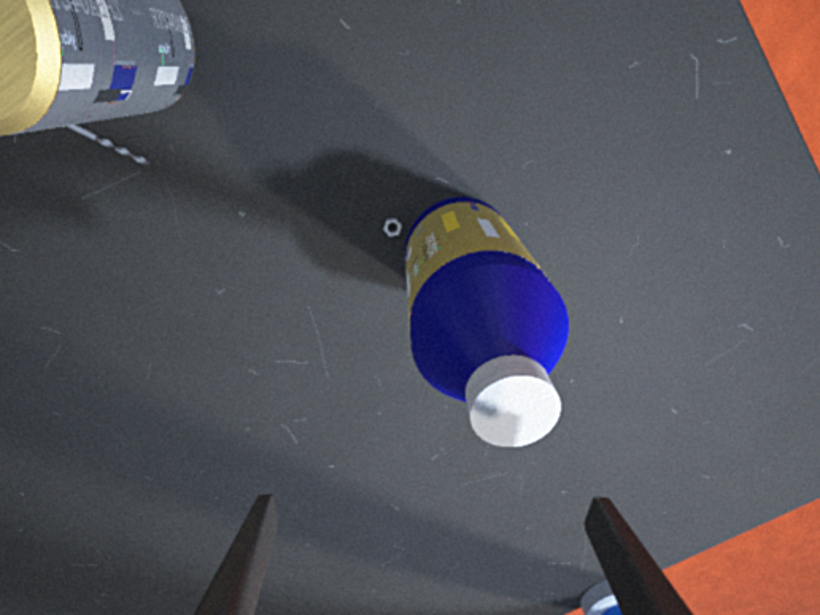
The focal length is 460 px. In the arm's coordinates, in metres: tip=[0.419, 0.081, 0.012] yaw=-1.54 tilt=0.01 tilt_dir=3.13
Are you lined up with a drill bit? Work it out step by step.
Drill bit: pixel (107, 142)
Spot straight below the gripper: (420, 369)
Error right in the picture ≈ -0.173 m
Error up in the picture ≈ 0.075 m
Picture right, in the arm's axes = (cos(yaw), sin(yaw)) = (cos(-1.54), sin(-1.54)) = (0.031, -1.000)
Picture up, in the arm's axes = (-sin(yaw), cos(yaw)) = (1.000, 0.031)
Move = error right × picture right + error up × picture up = -0.173 × (0.031, -1.000) + 0.075 × (1.000, 0.031) = (0.070, 0.175) m
New position = tip + move = (0.419, 0.081) + (0.070, 0.175) = (0.489, 0.256) m
Length of the move = √(0.070² + 0.175²) = 0.188 m
Lined up (within 0.02 m)? 0.188 ≥ 0.02, so no
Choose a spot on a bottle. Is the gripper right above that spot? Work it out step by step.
Bottle: pixel (483, 320)
Spot straight below the gripper: (420, 369)
Error right in the picture ≈ 0.022 m
Error up in the picture ≈ 0.033 m
Picture right, in the arm's axes = (cos(yaw), sin(yaw)) = (cos(-1.54), sin(-1.54)) = (0.031, -1.000)
Picture up, in the arm's axes = (-sin(yaw), cos(yaw)) = (1.000, 0.031)
Move = error right × picture right + error up × picture up = 0.022 × (0.031, -1.000) + 0.033 × (1.000, 0.031) = (0.034, -0.021) m
New position = tip + move = (0.419, 0.081) + (0.034, -0.021) = (0.453, 0.060) m
Length of the move = √(0.034² + (-0.021)²) = 0.040 m
Lined up (within 0.02 m)? 0.040 ≥ 0.02, so no
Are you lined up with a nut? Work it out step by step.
Nut: pixel (390, 221)
Spot straight below the gripper: (420, 369)
Error right in the picture ≈ -0.014 m
Error up in the picture ≈ 0.033 m
Picture right, in the arm's axes = (cos(yaw), sin(yaw)) = (cos(-1.54), sin(-1.54)) = (0.031, -1.000)
Picture up, in the arm's axes = (-sin(yaw), cos(yaw)) = (1.000, 0.031)
Move = error right × picture right + error up × picture up = -0.014 × (0.031, -1.000) + 0.033 × (1.000, 0.031) = (0.033, 0.015) m
New position = tip + move = (0.419, 0.081) + (0.033, 0.015) = (0.452, 0.096) m
Length of the move = √(0.033² + 0.015²) = 0.036 m
Lined up (within 0.02 m)? 0.036 ≥ 0.02, so no
